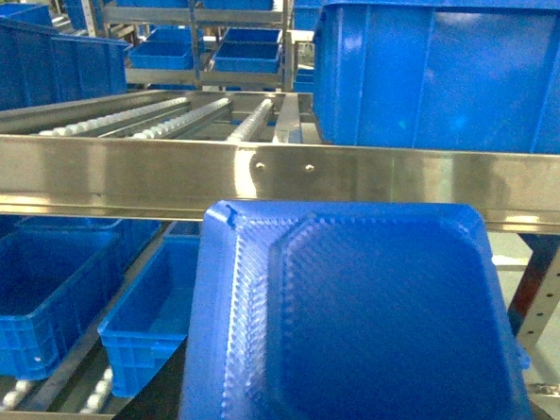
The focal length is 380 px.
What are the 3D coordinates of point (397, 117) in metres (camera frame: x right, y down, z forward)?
(0.129, -0.102, 0.420)

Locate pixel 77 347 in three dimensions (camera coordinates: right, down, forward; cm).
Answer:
(-46.2, 31.7, 87.2)

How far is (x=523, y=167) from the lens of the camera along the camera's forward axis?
416 millimetres

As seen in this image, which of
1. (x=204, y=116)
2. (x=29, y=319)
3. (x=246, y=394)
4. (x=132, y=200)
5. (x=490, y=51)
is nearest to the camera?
(x=246, y=394)

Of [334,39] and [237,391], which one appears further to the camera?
[334,39]

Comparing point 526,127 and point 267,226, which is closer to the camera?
point 267,226

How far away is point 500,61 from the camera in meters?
0.392

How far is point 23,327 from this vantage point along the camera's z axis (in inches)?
29.60

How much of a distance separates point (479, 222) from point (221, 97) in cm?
132.0

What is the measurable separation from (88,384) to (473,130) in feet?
2.795

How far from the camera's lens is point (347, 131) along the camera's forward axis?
42.8 cm

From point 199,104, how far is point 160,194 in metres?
0.959

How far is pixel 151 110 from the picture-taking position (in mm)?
999

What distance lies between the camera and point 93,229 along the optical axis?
113.3 centimetres

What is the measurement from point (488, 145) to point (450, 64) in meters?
0.103

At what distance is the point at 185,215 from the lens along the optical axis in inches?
18.20

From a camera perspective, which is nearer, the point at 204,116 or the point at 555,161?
the point at 555,161

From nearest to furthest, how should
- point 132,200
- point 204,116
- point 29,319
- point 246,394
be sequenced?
1. point 246,394
2. point 132,200
3. point 29,319
4. point 204,116

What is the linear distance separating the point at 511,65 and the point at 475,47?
4.4cm

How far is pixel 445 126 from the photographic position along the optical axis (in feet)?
1.384

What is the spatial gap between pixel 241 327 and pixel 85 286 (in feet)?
3.302

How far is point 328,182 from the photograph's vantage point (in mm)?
438

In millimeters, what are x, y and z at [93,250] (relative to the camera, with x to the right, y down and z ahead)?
(-551, 121, 1141)
